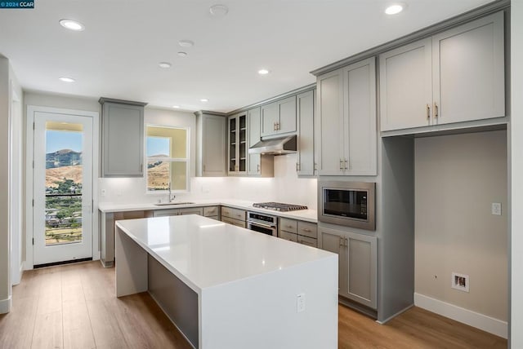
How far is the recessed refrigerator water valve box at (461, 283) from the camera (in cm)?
285.4
